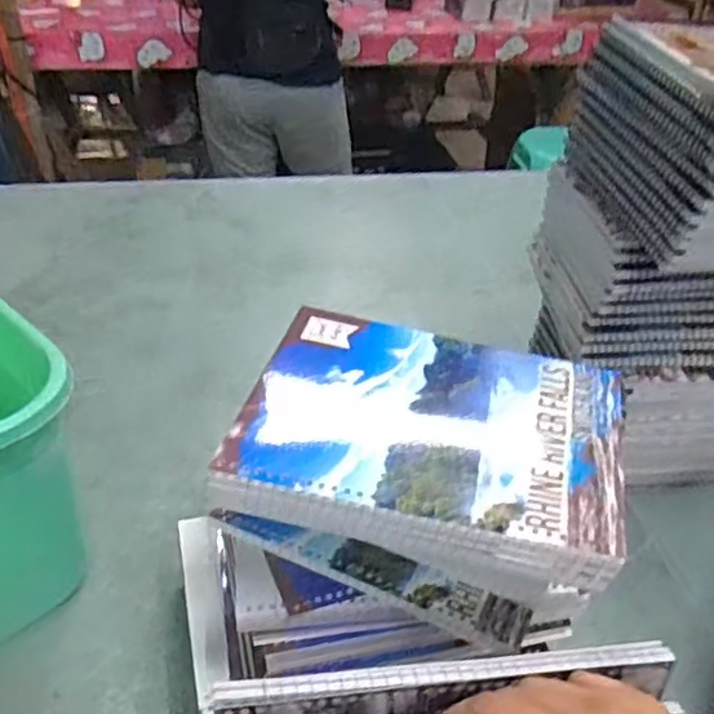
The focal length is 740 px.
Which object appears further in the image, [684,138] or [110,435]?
[110,435]

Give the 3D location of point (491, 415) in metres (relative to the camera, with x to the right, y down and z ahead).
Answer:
(0.073, 0.032, 0.400)

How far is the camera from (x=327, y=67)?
2022 millimetres

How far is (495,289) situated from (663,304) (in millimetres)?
394

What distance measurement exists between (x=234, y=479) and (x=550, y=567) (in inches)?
6.09

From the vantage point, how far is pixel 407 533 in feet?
1.148

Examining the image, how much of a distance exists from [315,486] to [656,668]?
17.2 centimetres

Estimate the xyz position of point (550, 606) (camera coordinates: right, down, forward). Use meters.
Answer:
(0.120, 0.155, 0.451)

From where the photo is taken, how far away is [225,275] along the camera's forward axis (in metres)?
0.953

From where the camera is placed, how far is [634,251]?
54.2cm

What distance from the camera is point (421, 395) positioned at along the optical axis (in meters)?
0.411

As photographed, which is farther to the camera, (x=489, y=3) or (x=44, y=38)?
(x=489, y=3)

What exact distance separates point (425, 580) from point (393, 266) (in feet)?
2.094

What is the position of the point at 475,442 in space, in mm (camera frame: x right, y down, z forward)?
(62, 44, 381)

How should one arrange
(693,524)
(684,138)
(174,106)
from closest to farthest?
1. (684,138)
2. (693,524)
3. (174,106)

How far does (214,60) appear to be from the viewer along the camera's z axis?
196.8cm

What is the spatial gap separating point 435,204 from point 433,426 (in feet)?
2.611

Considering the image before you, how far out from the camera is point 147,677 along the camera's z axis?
1.625 ft

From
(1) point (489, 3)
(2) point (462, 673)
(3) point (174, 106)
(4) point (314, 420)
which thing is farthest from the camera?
(3) point (174, 106)

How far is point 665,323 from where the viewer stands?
22.69 inches

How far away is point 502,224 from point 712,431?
1.726 feet

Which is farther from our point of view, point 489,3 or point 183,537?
point 489,3

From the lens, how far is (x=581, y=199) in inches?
24.08
